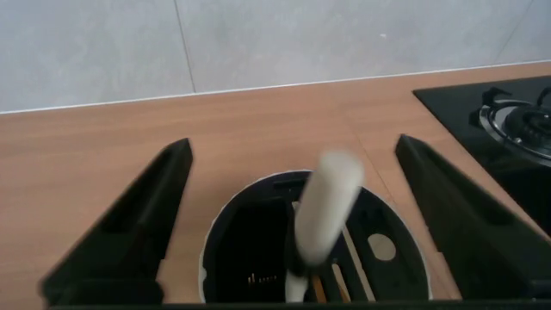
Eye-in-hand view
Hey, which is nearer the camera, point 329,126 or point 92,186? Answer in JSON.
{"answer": "point 92,186"}
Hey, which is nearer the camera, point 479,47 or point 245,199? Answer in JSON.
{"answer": "point 245,199"}
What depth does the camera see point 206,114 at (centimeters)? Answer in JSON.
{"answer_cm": 60.2}
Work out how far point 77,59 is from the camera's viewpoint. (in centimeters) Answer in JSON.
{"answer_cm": 56.3}
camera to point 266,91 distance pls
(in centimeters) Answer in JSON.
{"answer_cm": 67.7}
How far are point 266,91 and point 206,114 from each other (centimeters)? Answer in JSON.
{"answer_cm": 16.2}
